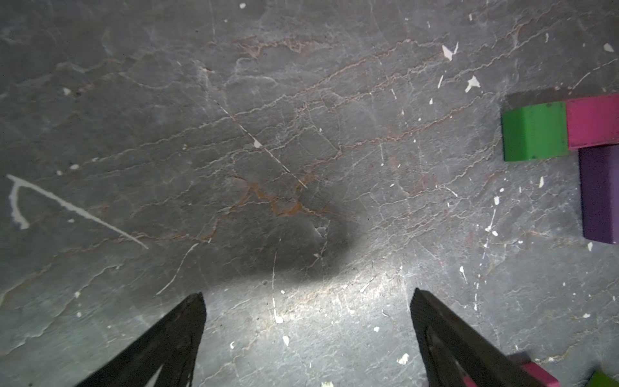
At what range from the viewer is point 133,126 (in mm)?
111

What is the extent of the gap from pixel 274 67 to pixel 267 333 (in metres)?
0.141

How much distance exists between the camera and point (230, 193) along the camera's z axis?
0.390 feet

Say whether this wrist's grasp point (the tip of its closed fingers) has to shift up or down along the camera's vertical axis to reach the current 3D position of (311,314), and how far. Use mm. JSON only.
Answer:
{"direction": "down", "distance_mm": 21}

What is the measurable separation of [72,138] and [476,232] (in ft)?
0.773

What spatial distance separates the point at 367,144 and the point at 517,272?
13.5 centimetres

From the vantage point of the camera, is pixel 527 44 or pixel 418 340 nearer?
pixel 418 340

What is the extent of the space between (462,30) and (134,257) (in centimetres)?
22.7

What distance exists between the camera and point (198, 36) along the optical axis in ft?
0.374

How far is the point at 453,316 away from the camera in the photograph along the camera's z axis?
3.00 inches

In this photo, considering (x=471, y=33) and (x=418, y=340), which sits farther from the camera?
(x=471, y=33)

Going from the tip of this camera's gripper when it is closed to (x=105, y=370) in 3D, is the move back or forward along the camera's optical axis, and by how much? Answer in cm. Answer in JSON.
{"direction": "back", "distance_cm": 3.8}

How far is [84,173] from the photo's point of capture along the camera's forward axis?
0.109 m

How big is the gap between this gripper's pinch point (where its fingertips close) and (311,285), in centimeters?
3.2

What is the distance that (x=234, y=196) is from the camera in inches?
4.69

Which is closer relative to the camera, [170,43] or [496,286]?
[170,43]

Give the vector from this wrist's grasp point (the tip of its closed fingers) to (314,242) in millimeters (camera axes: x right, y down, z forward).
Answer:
(3, -19, 31)

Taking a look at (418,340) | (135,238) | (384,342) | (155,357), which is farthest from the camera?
(384,342)

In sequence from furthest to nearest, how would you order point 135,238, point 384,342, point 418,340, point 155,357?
point 384,342 > point 135,238 > point 418,340 > point 155,357

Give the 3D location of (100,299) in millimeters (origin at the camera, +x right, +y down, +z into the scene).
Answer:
(-108, 55, 112)

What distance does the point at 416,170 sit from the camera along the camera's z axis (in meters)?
0.134

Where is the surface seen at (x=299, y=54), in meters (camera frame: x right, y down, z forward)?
(-0.005, -0.069, 0.122)

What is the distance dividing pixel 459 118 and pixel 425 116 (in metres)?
0.024

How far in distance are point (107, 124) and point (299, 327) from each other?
145 mm

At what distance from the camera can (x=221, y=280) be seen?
120mm

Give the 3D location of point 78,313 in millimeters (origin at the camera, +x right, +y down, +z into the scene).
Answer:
(-117, 62, 111)

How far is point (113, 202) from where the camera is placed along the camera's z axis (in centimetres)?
11.1
